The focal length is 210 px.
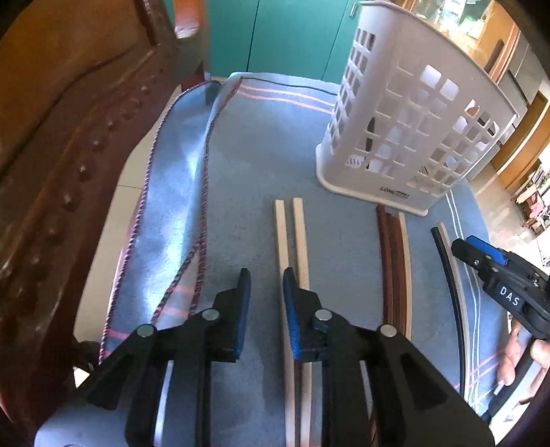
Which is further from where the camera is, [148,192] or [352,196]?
[352,196]

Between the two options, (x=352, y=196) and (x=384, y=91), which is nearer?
(x=384, y=91)

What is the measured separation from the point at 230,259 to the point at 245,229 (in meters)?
0.02

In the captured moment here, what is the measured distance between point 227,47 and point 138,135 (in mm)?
1135

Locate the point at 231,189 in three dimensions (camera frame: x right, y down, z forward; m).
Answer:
(-0.029, -0.023, 0.141)

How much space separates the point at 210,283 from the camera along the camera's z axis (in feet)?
0.36

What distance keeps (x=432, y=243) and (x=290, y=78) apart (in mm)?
251

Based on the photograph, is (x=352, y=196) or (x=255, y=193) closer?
(x=255, y=193)

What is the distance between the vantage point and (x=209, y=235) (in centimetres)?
12.1

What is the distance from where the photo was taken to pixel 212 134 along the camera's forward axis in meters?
0.15

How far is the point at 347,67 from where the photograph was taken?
12.2 cm

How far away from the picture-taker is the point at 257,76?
218 mm

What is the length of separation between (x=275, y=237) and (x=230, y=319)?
0.226 ft

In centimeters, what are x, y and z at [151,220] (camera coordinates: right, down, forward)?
(-8.2, -0.2, 12.5)

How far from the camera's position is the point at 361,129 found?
12.1 cm

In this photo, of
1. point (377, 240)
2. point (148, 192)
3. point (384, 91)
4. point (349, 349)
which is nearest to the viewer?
point (349, 349)

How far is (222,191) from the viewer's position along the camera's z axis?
0.450 feet

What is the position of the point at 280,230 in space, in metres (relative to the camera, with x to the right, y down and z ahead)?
(0.003, 0.005, 0.138)

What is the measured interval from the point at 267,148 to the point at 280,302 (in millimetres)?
121

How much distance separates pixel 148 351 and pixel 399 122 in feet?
0.56

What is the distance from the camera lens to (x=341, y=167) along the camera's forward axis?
15.3cm

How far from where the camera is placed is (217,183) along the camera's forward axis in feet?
0.45

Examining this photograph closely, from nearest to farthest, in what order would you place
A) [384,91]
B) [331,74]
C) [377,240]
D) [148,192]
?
[384,91] → [148,192] → [377,240] → [331,74]
